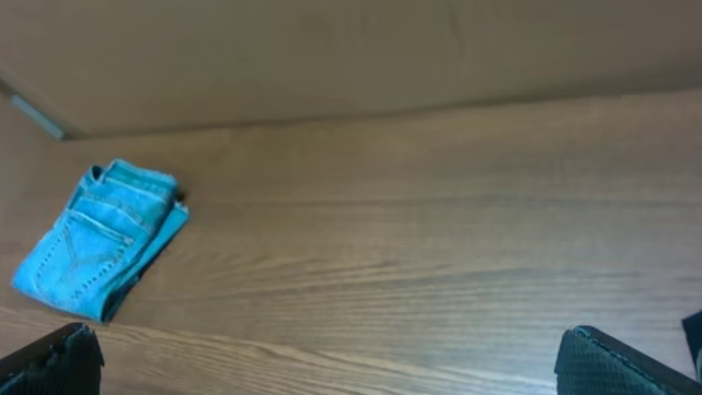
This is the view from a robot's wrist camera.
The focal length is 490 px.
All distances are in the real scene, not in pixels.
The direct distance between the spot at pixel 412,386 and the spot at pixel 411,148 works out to 328 mm.
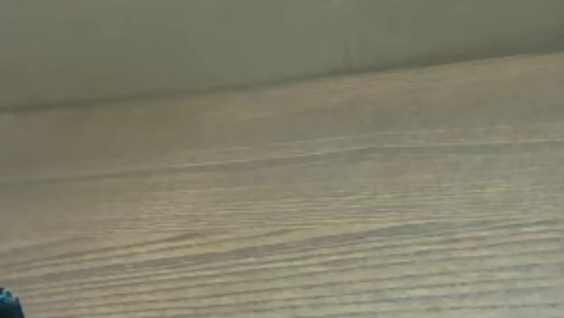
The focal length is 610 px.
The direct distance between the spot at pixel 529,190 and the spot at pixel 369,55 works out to 264 mm.
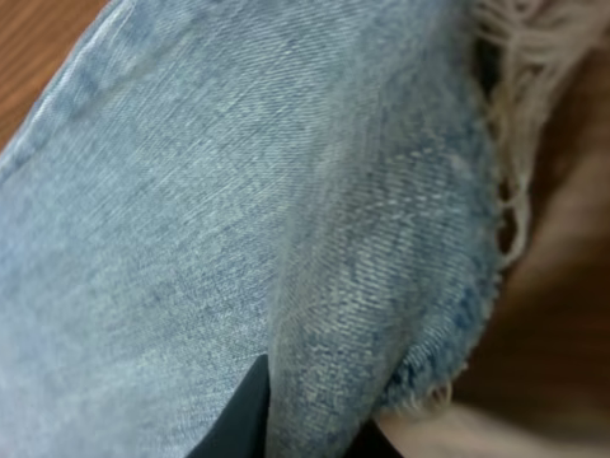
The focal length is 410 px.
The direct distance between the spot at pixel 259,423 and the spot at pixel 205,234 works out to 61 mm.
